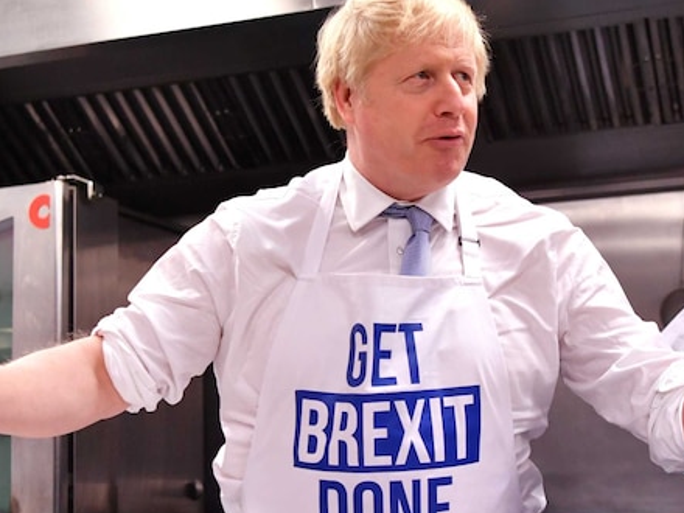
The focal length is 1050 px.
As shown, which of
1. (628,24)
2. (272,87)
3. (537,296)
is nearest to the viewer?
(537,296)

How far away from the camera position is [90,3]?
119 inches

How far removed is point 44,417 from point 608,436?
2.21 metres

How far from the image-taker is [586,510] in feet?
10.6

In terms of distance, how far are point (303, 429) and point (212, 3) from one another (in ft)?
5.44

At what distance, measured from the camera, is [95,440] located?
10.1 feet

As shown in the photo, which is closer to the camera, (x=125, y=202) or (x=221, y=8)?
(x=221, y=8)

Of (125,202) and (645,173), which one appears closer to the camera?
(645,173)

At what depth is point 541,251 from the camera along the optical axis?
1.62 meters

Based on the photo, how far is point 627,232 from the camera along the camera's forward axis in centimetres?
336

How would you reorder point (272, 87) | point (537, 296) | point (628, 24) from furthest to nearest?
point (272, 87) > point (628, 24) > point (537, 296)

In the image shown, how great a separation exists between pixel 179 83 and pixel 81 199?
1.67 feet

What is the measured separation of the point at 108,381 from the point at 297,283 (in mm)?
309

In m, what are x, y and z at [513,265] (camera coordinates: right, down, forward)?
(0.27, 0.01, 1.61)

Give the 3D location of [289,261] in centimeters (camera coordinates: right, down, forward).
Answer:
(-8, 1, 161)

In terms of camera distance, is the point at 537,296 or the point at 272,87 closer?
the point at 537,296

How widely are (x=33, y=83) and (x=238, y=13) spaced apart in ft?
2.93

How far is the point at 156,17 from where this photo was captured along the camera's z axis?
293cm

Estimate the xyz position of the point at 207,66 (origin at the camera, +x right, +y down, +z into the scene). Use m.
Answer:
(-0.40, -0.57, 3.18)

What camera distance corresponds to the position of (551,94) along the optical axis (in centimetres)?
312

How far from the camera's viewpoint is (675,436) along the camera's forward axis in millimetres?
1462

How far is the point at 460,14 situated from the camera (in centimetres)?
155

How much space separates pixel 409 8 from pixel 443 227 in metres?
0.34
